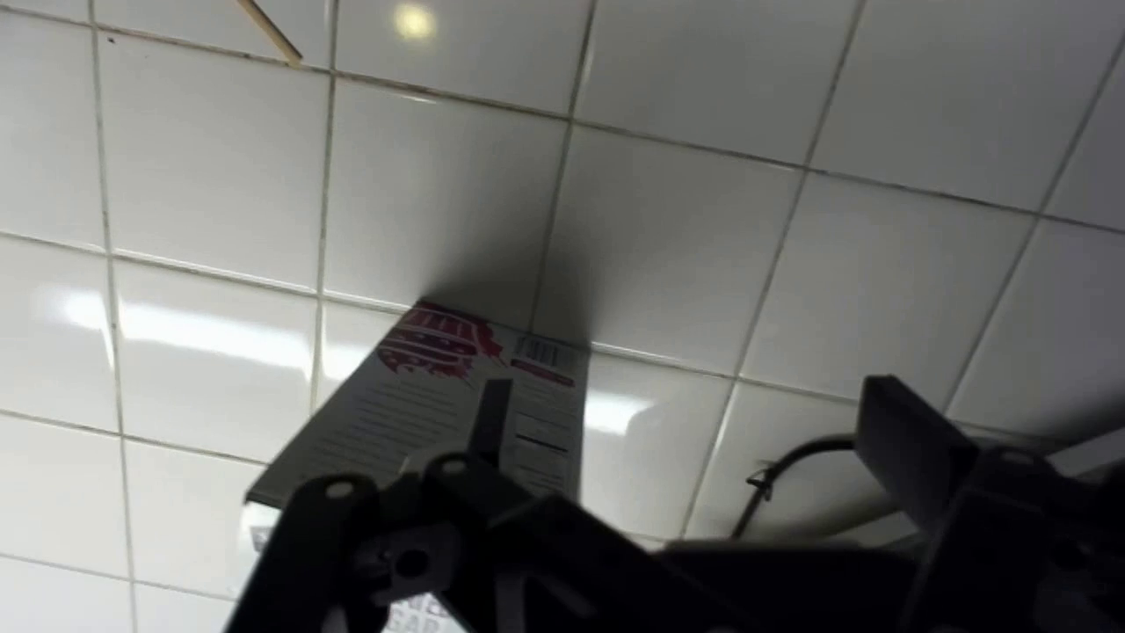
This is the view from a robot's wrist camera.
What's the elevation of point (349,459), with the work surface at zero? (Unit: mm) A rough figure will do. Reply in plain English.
It's 139 mm up.

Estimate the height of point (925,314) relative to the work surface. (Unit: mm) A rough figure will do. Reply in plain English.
It's 0 mm up.

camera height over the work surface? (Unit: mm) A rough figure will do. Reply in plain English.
The camera is at 310 mm.

